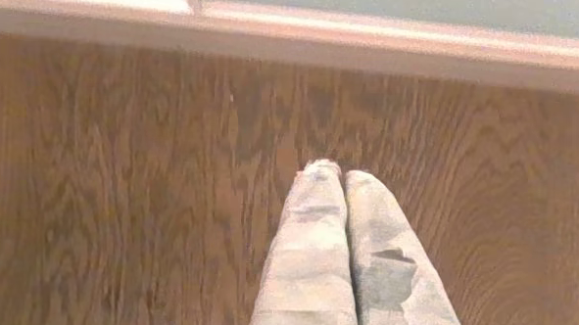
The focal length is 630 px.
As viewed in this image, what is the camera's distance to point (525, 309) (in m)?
0.615

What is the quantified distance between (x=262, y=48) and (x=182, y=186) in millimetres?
163

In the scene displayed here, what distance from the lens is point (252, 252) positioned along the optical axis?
616mm

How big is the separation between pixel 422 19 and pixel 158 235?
324mm

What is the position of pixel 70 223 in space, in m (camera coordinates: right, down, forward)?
(-0.218, 0.061, 0.618)

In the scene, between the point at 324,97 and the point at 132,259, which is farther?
the point at 324,97

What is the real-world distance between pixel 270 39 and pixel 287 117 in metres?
0.080

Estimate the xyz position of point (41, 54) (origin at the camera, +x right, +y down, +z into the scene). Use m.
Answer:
(-0.260, -0.112, 0.666)

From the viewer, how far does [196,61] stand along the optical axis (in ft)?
2.197

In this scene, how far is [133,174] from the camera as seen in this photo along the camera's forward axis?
0.634m

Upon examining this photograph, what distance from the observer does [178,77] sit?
2.179ft

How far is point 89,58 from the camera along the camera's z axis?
0.666 m

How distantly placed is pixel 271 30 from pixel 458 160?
229mm

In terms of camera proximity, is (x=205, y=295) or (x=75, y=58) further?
(x=75, y=58)

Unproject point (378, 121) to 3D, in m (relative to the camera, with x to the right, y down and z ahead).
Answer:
(0.091, -0.041, 0.659)

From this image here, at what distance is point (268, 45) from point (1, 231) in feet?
1.065

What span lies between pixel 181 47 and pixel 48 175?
0.619ft

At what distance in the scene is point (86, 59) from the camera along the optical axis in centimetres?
66.6

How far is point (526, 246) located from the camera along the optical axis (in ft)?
2.074

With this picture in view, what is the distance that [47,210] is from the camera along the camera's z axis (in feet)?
2.035
